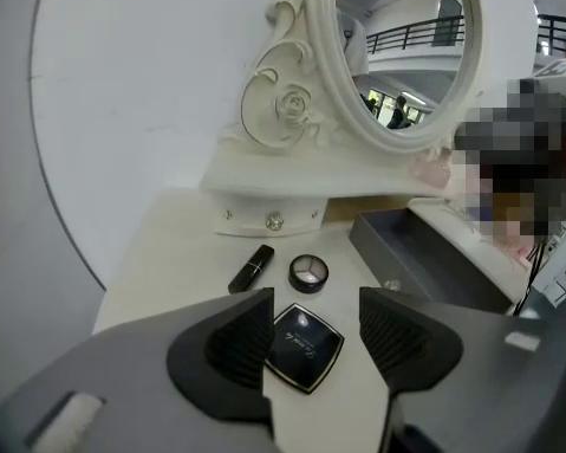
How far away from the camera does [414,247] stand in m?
0.28

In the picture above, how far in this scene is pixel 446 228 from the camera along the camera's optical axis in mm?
227

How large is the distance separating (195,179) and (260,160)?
157 millimetres

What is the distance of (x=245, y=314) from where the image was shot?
0.08 m

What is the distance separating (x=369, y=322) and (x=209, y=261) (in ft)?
0.69

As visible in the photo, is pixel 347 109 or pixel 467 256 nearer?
pixel 467 256

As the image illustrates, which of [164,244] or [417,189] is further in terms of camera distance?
[417,189]

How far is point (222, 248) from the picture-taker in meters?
0.25

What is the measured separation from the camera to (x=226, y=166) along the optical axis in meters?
0.26

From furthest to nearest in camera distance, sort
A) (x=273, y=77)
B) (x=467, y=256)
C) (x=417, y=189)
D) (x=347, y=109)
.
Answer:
(x=417, y=189) > (x=347, y=109) > (x=273, y=77) > (x=467, y=256)

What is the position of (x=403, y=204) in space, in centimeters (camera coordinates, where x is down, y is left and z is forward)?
(-4.1, -23.9, 30.3)

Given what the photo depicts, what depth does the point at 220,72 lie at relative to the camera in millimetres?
231

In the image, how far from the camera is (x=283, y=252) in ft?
0.86

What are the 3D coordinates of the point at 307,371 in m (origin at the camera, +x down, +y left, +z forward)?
(0.126, -0.016, 0.133)

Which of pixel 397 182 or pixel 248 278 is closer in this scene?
pixel 248 278

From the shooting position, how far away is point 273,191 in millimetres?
217

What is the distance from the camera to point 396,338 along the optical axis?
0.194ft

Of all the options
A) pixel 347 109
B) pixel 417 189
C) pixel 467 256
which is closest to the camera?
pixel 467 256

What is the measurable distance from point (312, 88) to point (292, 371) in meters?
0.38

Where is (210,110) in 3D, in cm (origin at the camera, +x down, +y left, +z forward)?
(-19.8, 13.4, 27.2)

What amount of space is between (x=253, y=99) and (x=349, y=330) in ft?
1.14

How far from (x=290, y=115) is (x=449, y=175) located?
0.42 m

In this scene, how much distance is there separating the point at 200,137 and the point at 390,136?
387 millimetres
